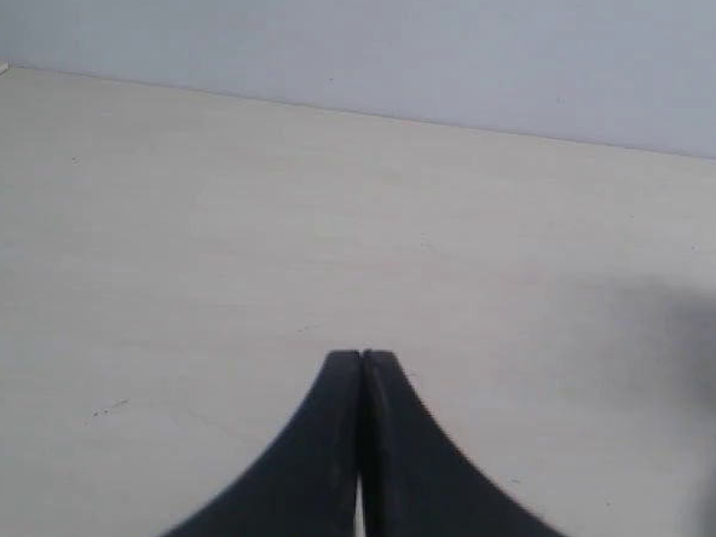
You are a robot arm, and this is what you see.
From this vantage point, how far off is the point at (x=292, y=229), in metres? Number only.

0.46

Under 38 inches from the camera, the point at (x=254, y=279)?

yes

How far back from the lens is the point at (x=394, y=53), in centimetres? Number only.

61

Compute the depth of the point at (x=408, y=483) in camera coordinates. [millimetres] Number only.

74

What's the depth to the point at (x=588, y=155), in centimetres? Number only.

64

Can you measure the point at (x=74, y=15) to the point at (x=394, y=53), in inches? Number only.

13

